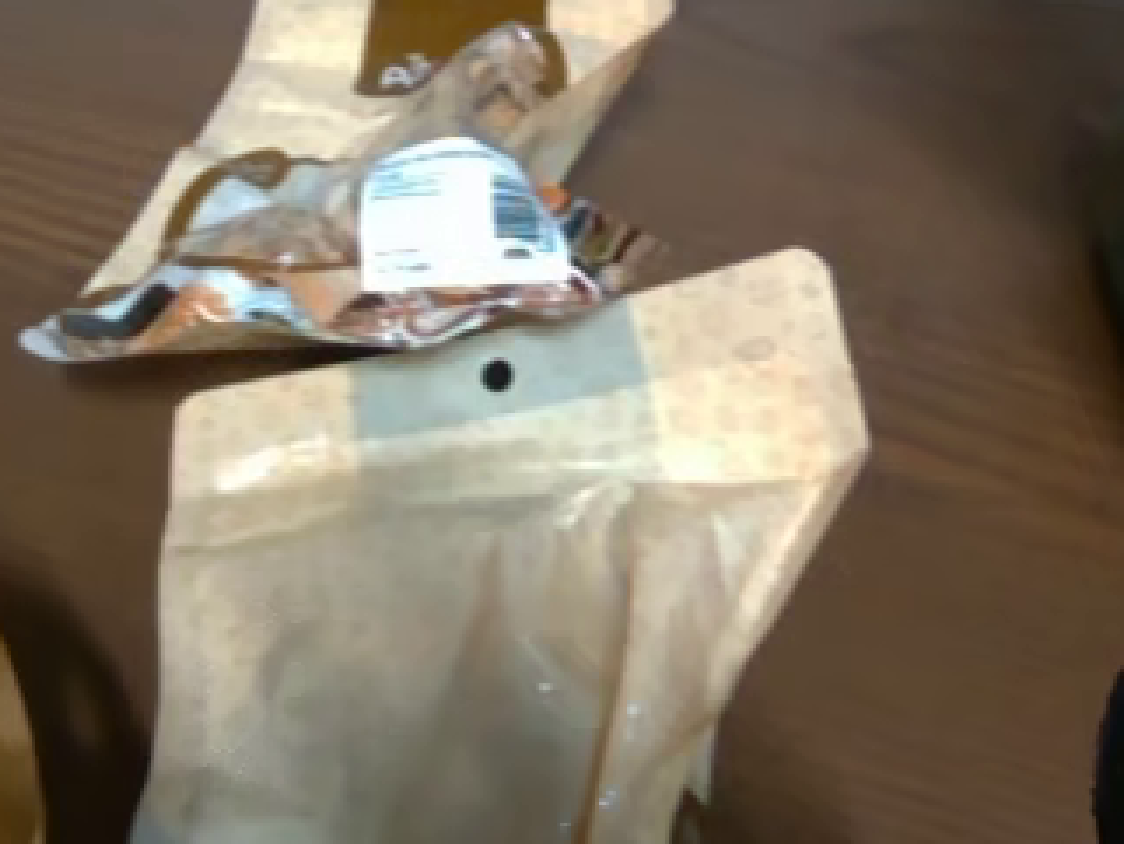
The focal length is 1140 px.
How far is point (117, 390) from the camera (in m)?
0.291
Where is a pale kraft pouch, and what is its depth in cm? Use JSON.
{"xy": [484, 569], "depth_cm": 20.7}
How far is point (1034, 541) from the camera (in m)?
0.280
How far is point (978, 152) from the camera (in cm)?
41.2
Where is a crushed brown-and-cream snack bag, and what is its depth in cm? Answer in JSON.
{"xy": [358, 218], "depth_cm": 28.5}
